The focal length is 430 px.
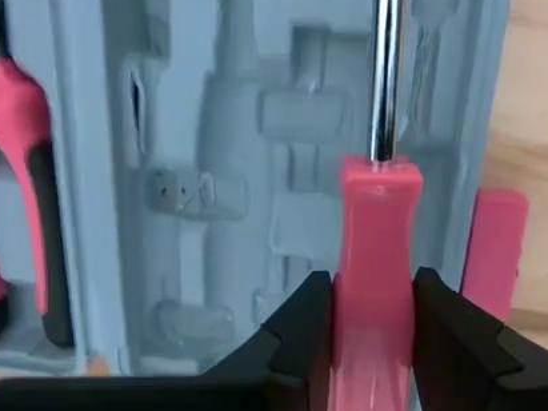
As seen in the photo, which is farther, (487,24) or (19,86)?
(19,86)

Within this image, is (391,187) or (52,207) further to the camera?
(52,207)

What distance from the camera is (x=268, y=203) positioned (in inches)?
6.06

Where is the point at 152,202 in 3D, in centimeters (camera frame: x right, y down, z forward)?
(-4.3, -0.1, 16.0)

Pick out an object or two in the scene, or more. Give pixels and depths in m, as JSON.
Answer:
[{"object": "screwdriver", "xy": [376, 256], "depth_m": 0.089}, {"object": "open case", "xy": [264, 171], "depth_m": 0.151}]

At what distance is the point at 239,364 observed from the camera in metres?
0.061

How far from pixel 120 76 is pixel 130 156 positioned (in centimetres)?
2.6

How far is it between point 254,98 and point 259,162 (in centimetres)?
2.1

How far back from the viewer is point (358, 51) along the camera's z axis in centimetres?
13.0

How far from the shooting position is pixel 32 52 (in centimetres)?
15.1

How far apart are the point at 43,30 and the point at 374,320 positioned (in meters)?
0.137

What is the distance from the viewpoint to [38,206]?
16.0 cm

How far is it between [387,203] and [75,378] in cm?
6.7

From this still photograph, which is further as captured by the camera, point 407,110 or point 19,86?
point 19,86

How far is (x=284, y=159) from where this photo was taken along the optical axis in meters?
0.148

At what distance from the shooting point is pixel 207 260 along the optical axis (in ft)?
0.536

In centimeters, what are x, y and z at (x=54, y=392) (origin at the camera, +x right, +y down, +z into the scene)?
(-1.7, 1.5, 3.6)

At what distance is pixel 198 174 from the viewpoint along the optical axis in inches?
6.09
